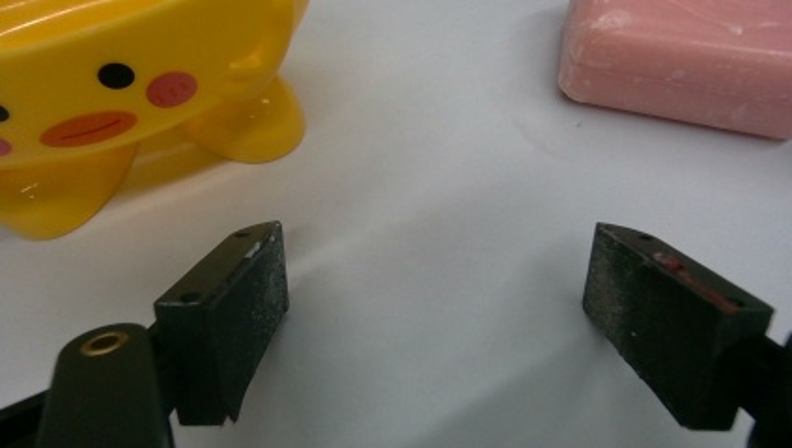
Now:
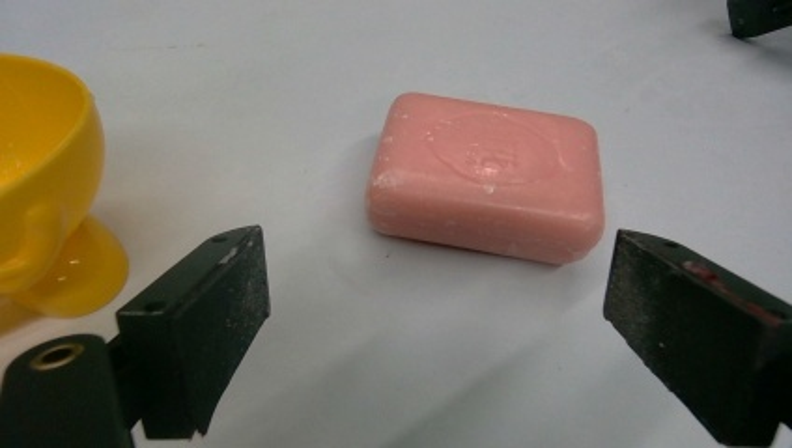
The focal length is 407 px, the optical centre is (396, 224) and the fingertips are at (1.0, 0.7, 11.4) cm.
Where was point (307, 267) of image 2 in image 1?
[493, 131]
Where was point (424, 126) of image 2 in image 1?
out of view
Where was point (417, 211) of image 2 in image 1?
[640, 59]
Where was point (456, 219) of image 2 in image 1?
[688, 68]
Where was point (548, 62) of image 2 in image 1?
out of view
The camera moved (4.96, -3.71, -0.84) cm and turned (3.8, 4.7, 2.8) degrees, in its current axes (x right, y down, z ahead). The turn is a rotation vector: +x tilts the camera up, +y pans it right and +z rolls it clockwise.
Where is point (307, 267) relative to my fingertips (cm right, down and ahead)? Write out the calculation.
In image 1: (493, 131)
Lens distortion: small
With the camera's turn undone = (493, 131) rotated by (-3.8, -4.7, -2.8) degrees = (453, 157)
Disparity in x = 453 - 307 = 146 px
Pixels from centre = 453 - 396 = 57 px
Depth = (focal length × move right - pixels from centre × move ahead) / disparity = (407 × 4.96 - 57 × (-0.84)) / 146 = (2018.72 - (-47.88)) / 146 = 2066.6 / 146 = 14.2 cm
Right of the camera = (x - centre x) × depth / focal length = (307 - 396) × 14.2 / 407 = -3.1 cm
Down from the camera = (y - centre y) × depth / focal length = (267 - 224) × 14.2 / 407 = 1.5 cm
From the fingertips = (right, down, depth) - fingertips = (-3.1, 1.5, 14.2) - (1.0, 0.7, 11.4) = (-4.1, 0.8, 2.8) cm
Is that point where the fingertips would close? no
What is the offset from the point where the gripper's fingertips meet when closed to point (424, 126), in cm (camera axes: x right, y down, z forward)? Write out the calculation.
In image 1: out of view, so can't triangulate
Estimated depth ≈ 13.9 cm
Right of the camera = (x - centre x) × depth / focal length = (424 - 396) × 13.9 / 407 = 1.0 cm
Down from the camera = (y - centre y) × depth / focal length = (126 - 224) × 13.9 / 407 = -3.3 cm
From the fingertips = (right, down, depth) - fingertips = (1.0, -3.3, 13.9) - (1.0, 0.7, 11.4) = (0.0, -4.0, 2.5) cm
Is that point where the fingertips would close? no
